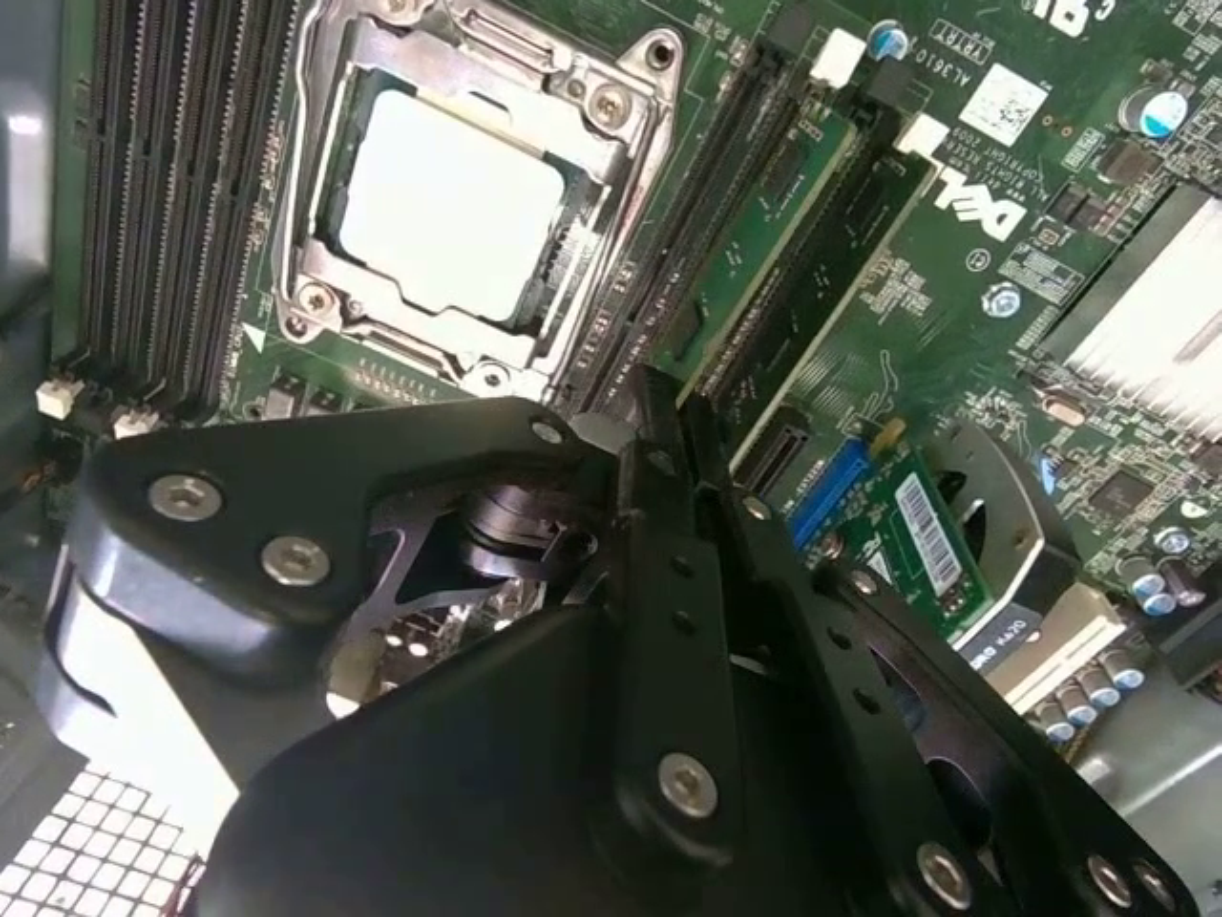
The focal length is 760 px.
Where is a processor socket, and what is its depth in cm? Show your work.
Location: (478, 157)
Opposite edges: (292, 171), (636, 220)
Apparent size = sqrt((636 - 292)**2 + (220 - 171)**2) = 347 px
True size ~ 7.8 cm
Distance = focal length * true size / apparent size = 760 * 7.8 / 347 = 17.1 cm
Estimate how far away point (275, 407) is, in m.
0.20
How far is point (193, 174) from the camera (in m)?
0.17
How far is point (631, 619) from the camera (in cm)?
8.2
